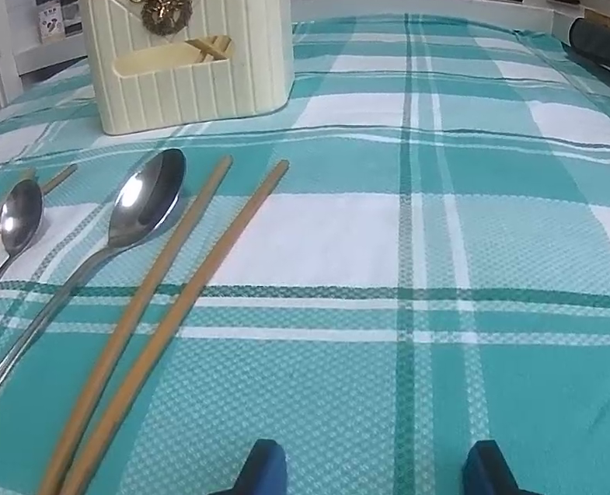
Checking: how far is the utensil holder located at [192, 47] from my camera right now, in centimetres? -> roughly 33.2 centimetres
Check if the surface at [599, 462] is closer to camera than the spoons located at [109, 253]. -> yes
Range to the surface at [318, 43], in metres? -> roughly 0.599 metres
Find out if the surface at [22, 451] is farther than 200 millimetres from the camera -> no
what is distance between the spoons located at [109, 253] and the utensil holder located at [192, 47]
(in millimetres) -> roughly 191 millimetres
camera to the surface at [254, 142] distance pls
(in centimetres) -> roughly 31.4 centimetres
